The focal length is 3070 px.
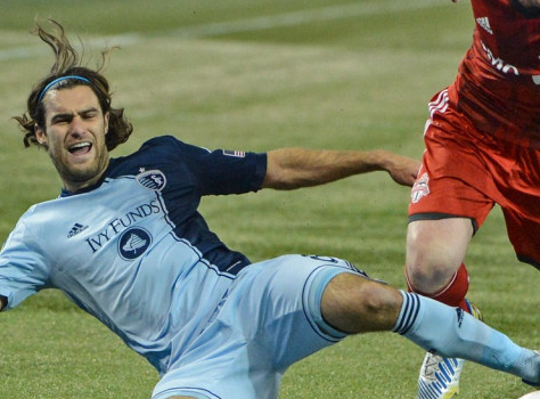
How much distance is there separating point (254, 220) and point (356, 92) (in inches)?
441

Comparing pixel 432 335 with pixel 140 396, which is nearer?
pixel 432 335

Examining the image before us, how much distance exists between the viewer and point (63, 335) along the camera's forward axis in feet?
43.9

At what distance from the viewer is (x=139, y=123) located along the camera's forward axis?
25.5 meters

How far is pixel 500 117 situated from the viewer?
10897 mm

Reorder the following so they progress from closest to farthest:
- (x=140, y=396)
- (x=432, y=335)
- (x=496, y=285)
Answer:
(x=432, y=335), (x=140, y=396), (x=496, y=285)

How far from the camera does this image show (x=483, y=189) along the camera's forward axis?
1079 cm

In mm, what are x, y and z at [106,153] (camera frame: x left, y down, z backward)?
(582, -164, -10915)

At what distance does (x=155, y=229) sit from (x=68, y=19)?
30.8 metres

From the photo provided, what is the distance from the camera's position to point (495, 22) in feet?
35.0

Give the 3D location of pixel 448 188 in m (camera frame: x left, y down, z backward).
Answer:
(-0.63, -0.04, -10.79)

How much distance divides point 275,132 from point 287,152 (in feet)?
44.5

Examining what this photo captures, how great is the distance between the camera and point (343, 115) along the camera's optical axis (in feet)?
87.9

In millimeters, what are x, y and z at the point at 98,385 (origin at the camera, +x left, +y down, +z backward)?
(656, 712, -11728)

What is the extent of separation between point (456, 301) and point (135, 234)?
1.33 metres

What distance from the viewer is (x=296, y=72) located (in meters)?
32.6

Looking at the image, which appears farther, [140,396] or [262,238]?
[262,238]

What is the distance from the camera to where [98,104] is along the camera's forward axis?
35.5ft

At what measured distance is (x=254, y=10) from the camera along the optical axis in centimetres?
4594

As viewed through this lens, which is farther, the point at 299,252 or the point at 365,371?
the point at 299,252

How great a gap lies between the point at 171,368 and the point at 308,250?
269 inches

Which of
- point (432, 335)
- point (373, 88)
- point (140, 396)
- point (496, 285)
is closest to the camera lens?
point (432, 335)

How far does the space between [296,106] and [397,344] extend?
1459cm
